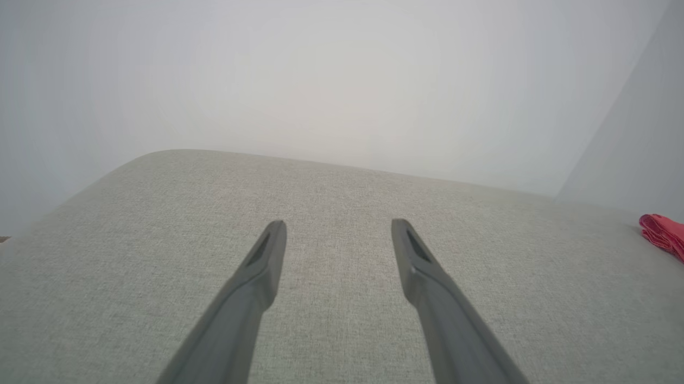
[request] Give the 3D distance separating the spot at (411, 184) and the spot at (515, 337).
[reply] 26.3 cm.
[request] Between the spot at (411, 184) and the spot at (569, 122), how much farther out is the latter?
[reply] 19.4 cm.
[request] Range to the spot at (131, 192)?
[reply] 34.7 cm.
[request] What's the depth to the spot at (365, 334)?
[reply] 21.4 cm.
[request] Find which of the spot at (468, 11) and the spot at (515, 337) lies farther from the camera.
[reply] The spot at (468, 11).
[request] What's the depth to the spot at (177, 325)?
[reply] 20.2 cm.
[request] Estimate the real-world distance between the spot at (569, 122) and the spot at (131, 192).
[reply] 92.1 cm.
